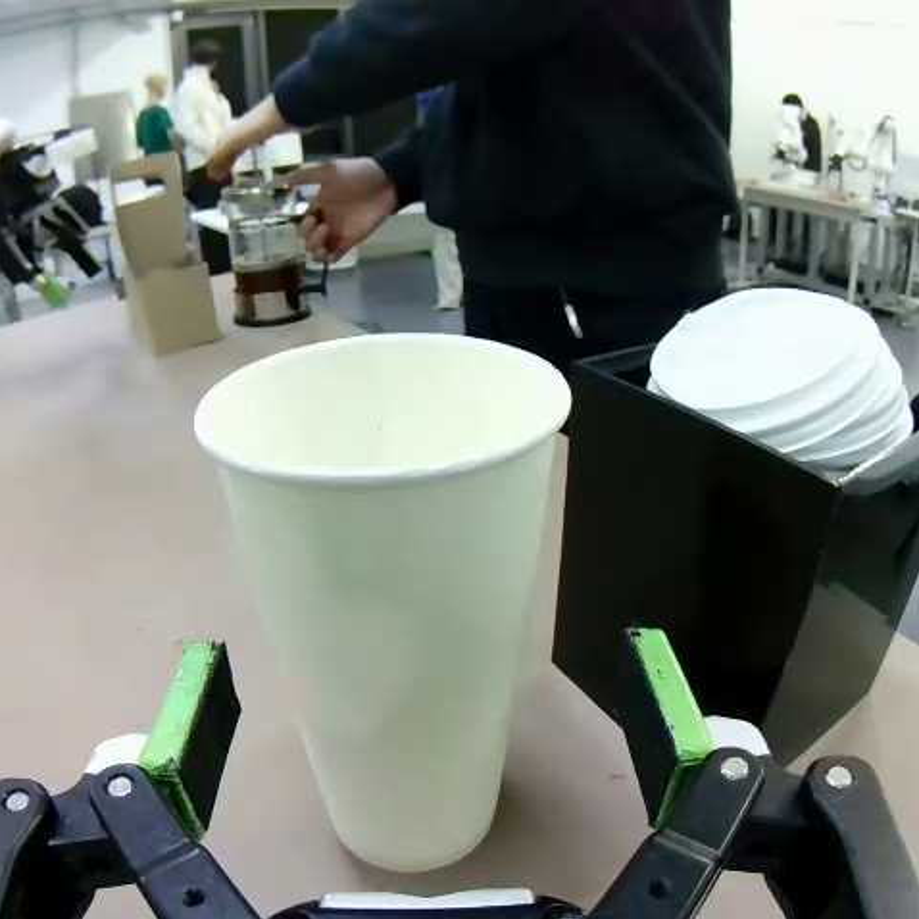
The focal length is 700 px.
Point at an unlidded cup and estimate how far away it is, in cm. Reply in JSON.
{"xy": [381, 575], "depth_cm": 14.1}
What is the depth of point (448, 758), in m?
0.181
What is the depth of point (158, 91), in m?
4.313
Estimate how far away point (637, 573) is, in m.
0.236
